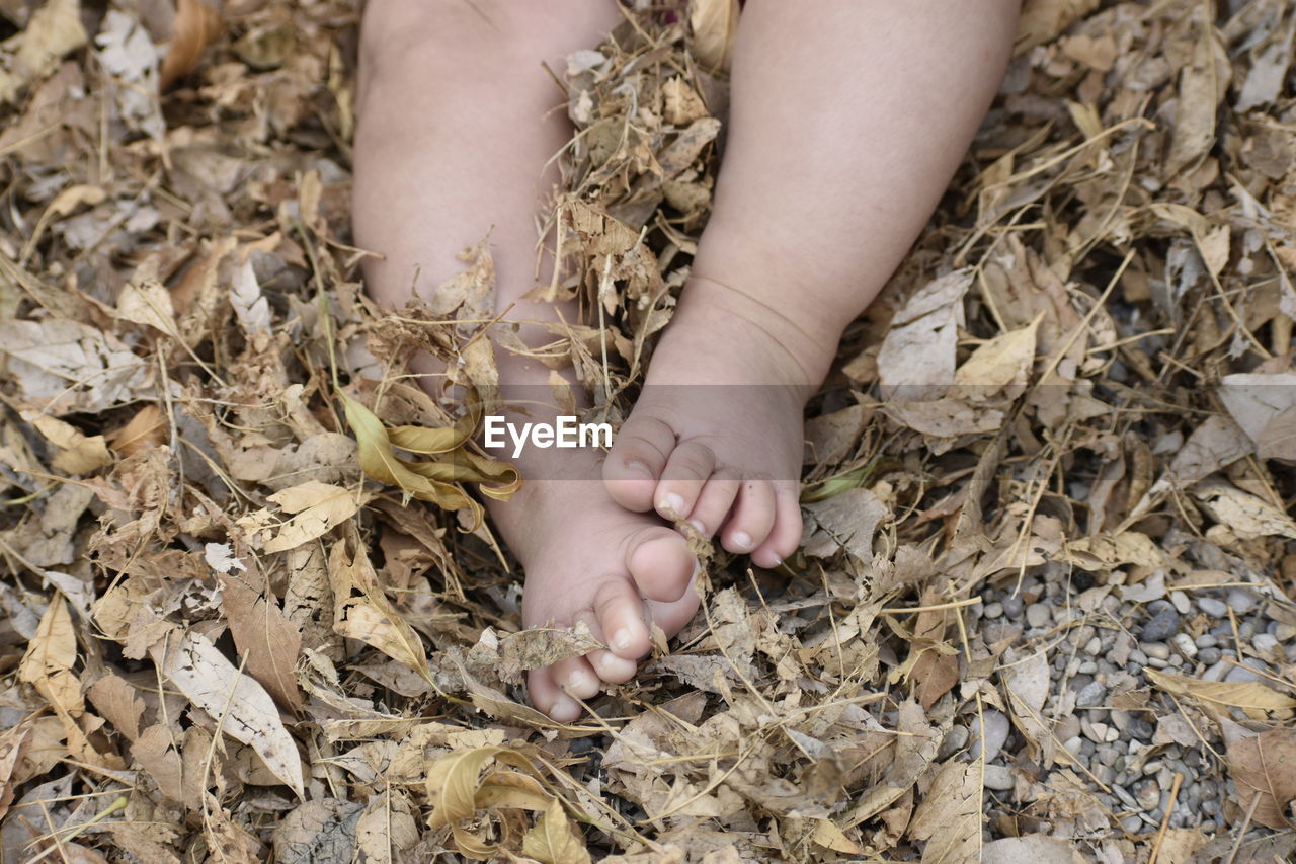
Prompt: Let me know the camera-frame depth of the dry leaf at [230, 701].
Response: 14.1 in

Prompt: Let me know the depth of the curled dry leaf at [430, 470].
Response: 15.3 in

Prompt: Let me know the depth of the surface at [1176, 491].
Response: 15.6 in

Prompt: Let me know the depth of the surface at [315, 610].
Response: 14.7 in

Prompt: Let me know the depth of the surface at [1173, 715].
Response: 14.0 in

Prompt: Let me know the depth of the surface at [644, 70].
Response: 17.1 in

